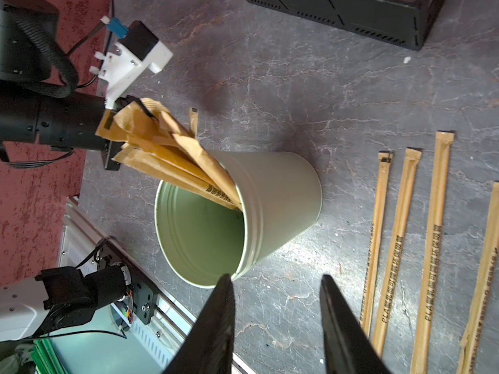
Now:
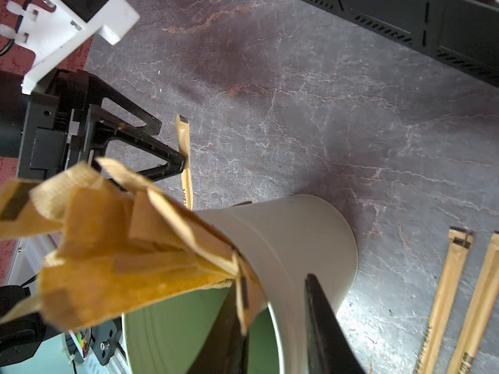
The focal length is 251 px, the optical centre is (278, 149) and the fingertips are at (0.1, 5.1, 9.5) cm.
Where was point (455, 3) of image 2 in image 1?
out of view
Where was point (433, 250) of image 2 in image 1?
[370, 170]
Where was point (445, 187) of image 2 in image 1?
[372, 124]
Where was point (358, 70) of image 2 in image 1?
[306, 51]
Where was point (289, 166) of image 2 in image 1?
[266, 134]
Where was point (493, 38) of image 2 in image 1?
[371, 13]
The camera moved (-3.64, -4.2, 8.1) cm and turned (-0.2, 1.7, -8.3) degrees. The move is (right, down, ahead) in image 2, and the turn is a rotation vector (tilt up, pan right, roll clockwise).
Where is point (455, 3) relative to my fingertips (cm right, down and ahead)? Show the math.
Same point in image 1: out of view, so can't triangulate
Depth ≈ 14.4 cm
Right of the camera ≈ 10.2 cm
Down from the camera ≈ -7.9 cm
From the fingertips = (right, down, depth) - fingertips = (10.2, -7.9, 14.4) - (0.1, 5.1, 9.5) = (10.1, -13.0, 4.9) cm
Would closing now pinch that exact spot? no
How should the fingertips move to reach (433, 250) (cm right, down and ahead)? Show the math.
Same point in image 1: (370, 170)
Lens distortion: small
Corrected for the turn = (370, 170) rotated by (0.2, -1.7, 8.3) degrees = (358, 181)
Disparity in x = 358 - 433 = -75 px
Pixels from centre = 358 - 278 = 80 px
Depth = (focal length * move right - pixels from centre * move ahead) / disparity = (251 * (-3.64) - 80 * 8.1) / (-75) = (-913.64 - 648) / (-75) = -1561.64 / (-75) = 20.8 cm
Right of the camera ≈ 12.9 cm
Down from the camera ≈ 7.8 cm
From the fingertips = (right, down, depth) - fingertips = (12.9, 7.8, 20.8) - (0.1, 5.1, 9.5) = (12.8, 2.7, 11.3) cm
Would closing now pinch that exact spot? no
